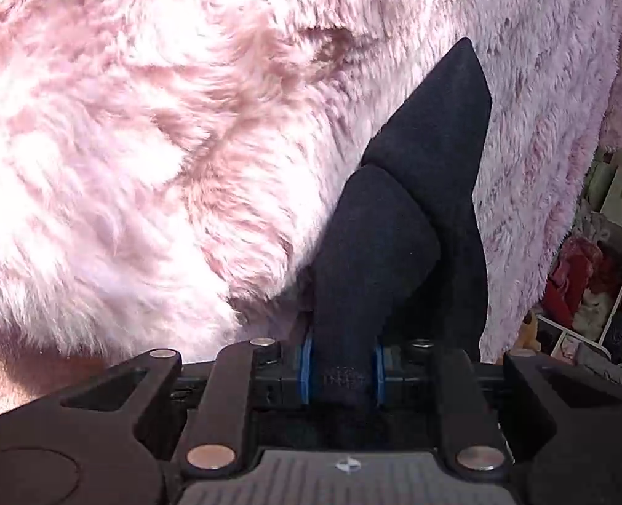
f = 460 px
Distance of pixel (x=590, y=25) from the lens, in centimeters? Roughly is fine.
33 centimeters

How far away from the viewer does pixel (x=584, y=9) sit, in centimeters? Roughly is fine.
29 centimeters

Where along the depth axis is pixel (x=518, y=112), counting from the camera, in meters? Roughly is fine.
0.25 meters

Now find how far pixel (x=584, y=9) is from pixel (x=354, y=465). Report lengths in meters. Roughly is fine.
0.39 meters

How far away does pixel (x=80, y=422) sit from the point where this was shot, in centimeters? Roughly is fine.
7 centimeters

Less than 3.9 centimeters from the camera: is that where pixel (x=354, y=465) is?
no

